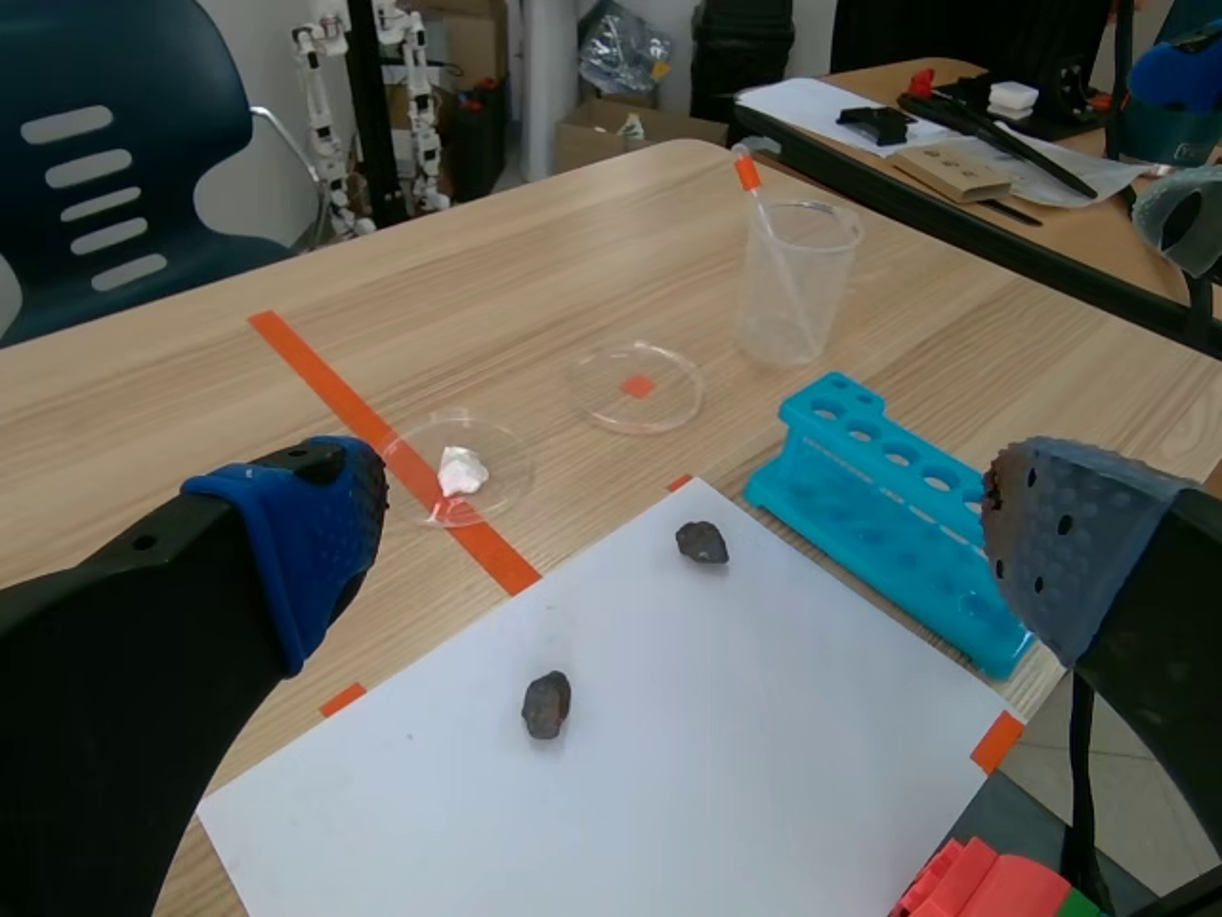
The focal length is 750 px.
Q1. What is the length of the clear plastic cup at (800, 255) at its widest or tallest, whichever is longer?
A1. 11.5 cm

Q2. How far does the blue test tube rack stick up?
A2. 7.4 cm

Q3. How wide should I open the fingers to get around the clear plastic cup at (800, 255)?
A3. 6.5 cm

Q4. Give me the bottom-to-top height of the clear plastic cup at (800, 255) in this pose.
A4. 10.1 cm

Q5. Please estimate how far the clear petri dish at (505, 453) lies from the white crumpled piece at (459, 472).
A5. 4.1 cm

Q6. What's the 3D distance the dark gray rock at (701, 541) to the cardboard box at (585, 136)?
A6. 212.5 cm

